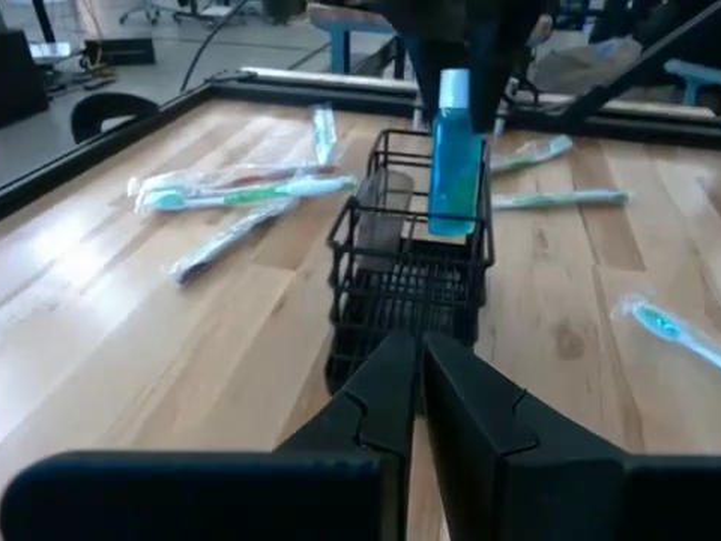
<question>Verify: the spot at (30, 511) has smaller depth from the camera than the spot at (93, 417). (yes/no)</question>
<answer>yes</answer>
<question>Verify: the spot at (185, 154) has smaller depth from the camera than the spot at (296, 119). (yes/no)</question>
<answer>yes</answer>
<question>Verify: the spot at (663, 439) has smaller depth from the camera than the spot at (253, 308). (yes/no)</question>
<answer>yes</answer>
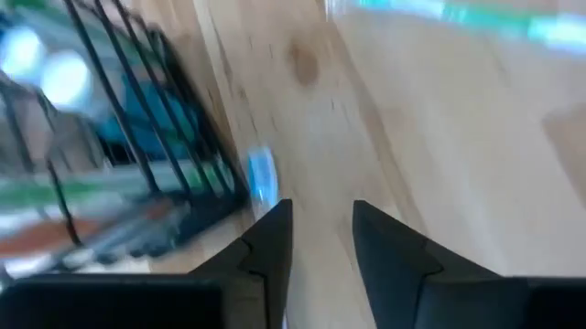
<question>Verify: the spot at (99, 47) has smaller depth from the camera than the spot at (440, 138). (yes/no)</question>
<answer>yes</answer>
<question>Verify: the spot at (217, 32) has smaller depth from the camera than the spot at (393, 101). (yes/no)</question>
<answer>no</answer>
